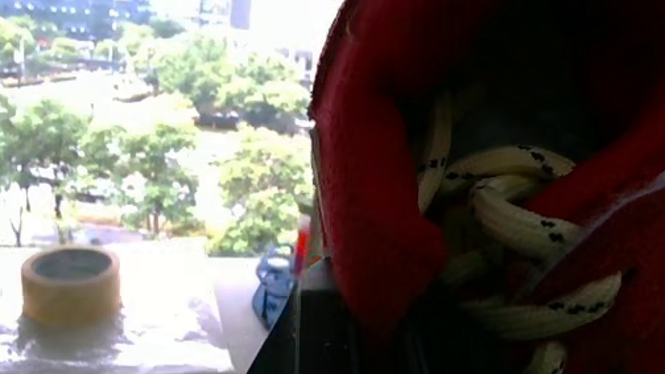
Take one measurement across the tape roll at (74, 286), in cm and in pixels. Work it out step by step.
Real size ≈ 9.4 cm
Opposite edges: (23, 286), (119, 286)
Size in the image = 119 - 23 = 96 px
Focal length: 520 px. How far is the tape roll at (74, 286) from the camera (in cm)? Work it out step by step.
Distance from the camera = focal length * real size / size in the image = 520 * 9.4 / 96 = 50.9 cm
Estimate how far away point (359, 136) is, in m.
0.065
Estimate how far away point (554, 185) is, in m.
0.070
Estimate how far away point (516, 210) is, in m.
0.069
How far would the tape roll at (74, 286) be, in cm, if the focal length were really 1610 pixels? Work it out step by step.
Distance from the camera = focal length * real size / size in the image = 1610 * 9.4 / 96 = 157.6 cm
